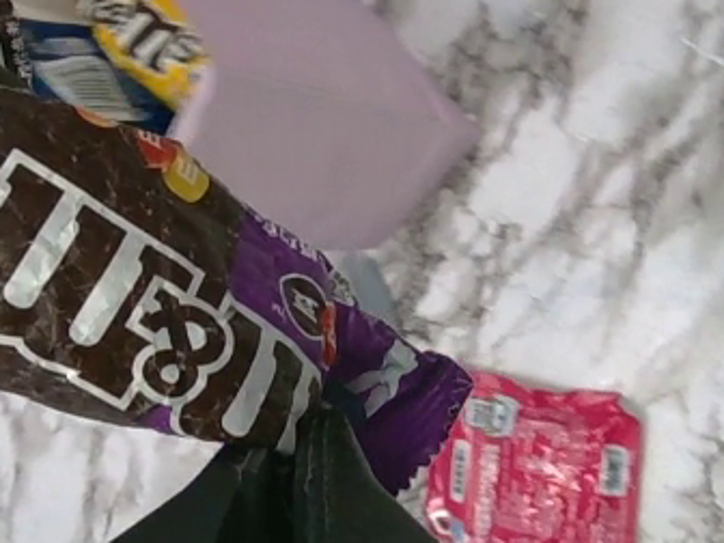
The distance between the lens and the point at <593, 363> is 0.391 m.
The point at <382, 494> has a depth from the camera of 0.100 m.
Measured from the camera, the point at <190, 291> is 0.117 m away.
